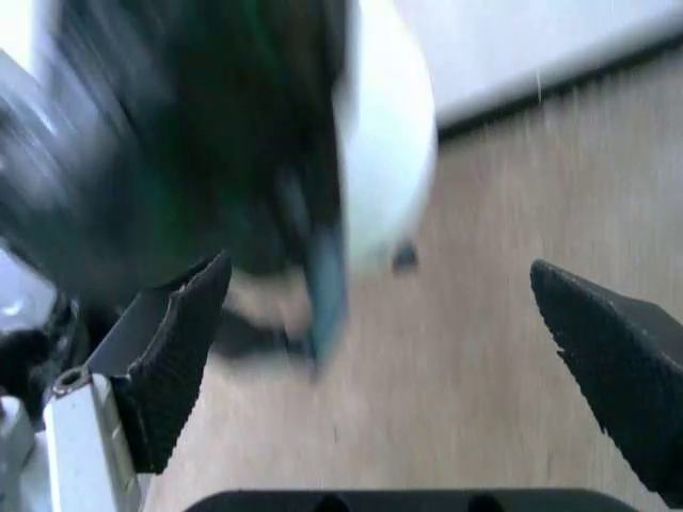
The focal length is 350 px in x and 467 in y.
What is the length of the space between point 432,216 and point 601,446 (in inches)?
13.60

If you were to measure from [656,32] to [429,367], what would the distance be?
1.547 ft

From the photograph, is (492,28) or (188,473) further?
(188,473)

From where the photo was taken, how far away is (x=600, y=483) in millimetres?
372

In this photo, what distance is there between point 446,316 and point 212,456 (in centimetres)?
45.9

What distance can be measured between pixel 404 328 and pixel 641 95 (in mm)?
448

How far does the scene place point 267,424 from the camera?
60.3cm

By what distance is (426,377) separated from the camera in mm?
511

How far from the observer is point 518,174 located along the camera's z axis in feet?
1.873

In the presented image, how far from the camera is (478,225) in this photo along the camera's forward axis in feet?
1.876

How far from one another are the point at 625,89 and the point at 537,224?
8.31 inches

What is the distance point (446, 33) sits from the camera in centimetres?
50.3

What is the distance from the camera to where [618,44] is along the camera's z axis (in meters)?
0.487

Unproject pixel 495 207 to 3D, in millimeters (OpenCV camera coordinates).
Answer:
(263, -60, 569)

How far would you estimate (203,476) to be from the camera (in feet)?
2.036

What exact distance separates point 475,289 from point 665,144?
11.69 inches

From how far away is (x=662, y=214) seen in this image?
0.445 metres

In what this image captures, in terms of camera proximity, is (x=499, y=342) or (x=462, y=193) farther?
(x=462, y=193)

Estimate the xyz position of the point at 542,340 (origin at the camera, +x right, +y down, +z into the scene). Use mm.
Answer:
(275, 85, 456)

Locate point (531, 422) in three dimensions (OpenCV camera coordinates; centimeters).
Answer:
(24.4, 15.7, 42.6)

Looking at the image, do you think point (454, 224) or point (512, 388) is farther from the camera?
point (454, 224)
